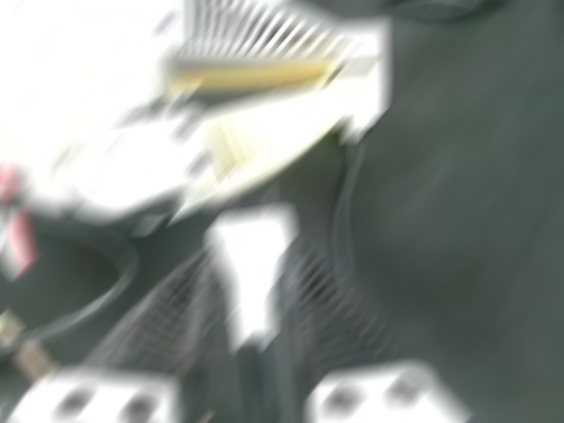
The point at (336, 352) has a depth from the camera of 89 millimetres.
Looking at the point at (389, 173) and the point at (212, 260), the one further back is the point at (389, 173).
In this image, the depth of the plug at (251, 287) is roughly 121 millimetres.
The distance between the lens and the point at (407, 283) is 264 millimetres.
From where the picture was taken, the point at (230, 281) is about 122 millimetres away.
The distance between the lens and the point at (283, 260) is 125 millimetres.
